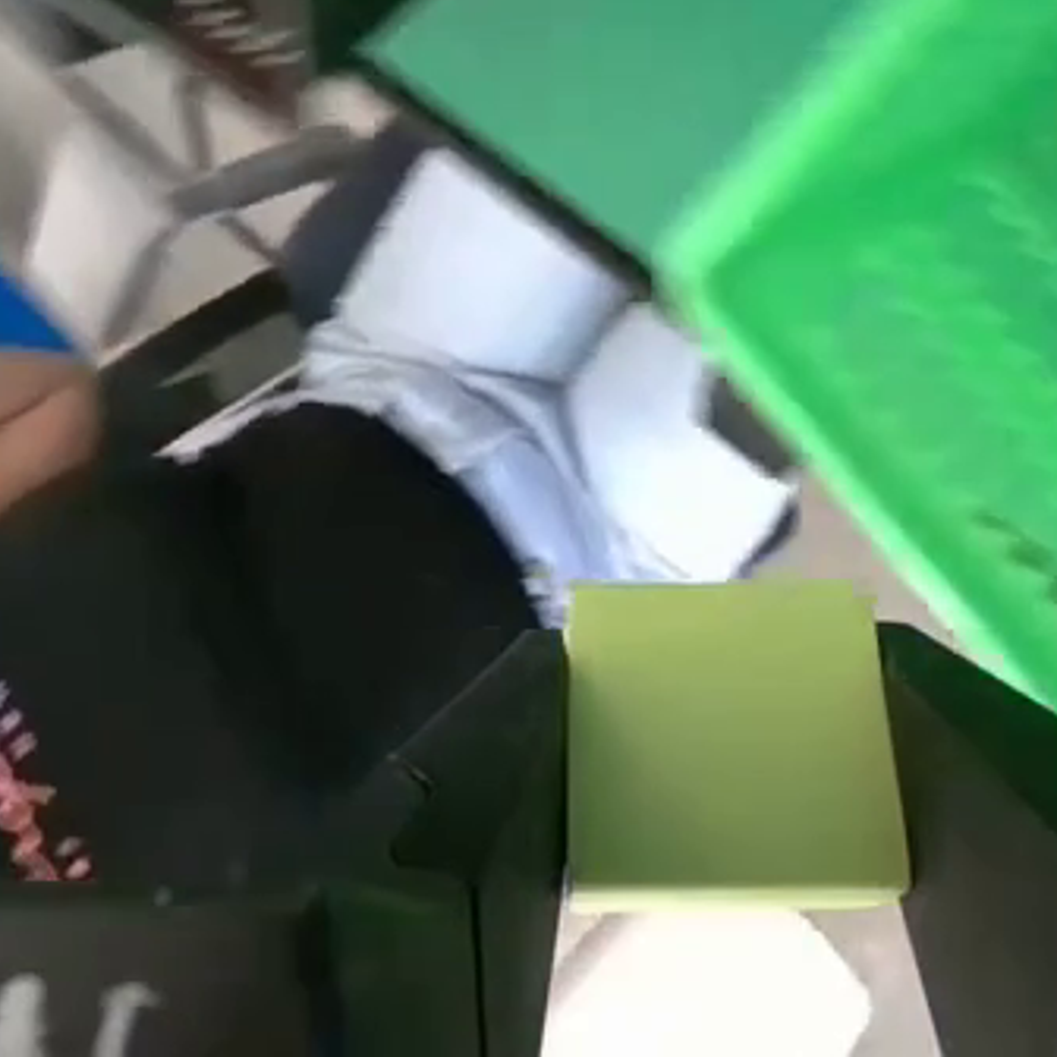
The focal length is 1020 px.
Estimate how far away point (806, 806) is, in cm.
8.8
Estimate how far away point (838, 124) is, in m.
0.102
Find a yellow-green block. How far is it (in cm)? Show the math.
Position in the image: (731, 753)
Endpoints: (735, 586), (739, 904)
Size in the image = √((739 − 735)² + (904 − 586)²) = 318 px
Actual size ≈ 2.8 cm
Distance = focal length × actual size ÷ size in the image = 1020 × 2.8 ÷ 318 = 9.0 cm
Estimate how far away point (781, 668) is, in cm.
9.4
